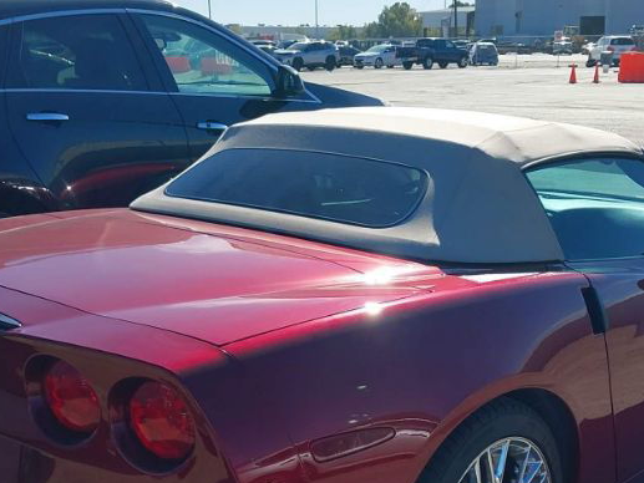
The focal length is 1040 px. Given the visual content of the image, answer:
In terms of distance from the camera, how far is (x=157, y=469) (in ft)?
7.10

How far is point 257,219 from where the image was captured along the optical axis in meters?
3.38

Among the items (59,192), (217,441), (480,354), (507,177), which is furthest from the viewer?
(59,192)

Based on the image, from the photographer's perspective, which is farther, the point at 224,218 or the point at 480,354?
the point at 224,218

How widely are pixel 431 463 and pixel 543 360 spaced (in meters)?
0.50

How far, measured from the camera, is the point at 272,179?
359cm

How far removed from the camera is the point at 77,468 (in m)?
2.25

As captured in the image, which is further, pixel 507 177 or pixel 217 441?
pixel 507 177

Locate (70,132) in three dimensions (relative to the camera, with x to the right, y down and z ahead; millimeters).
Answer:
(-1222, -525, 5180)

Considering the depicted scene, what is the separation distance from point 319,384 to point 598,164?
1.87 meters

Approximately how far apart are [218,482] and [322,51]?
178 ft

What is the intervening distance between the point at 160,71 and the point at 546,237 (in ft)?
10.4

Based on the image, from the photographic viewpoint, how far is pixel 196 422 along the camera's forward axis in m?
2.09

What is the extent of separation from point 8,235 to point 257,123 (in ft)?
3.66

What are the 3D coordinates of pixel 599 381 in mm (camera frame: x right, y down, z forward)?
(825, 415, 3054)

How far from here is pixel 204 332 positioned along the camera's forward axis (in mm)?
2233

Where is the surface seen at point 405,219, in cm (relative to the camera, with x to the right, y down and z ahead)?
(25, -6, 313)

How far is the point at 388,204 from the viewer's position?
3.24m

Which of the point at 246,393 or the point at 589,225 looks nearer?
the point at 246,393

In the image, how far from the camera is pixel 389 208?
10.6ft

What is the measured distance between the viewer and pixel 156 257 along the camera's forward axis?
290 cm

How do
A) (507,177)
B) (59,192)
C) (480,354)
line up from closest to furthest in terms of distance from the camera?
(480,354) → (507,177) → (59,192)

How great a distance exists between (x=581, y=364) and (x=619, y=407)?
12.3 inches
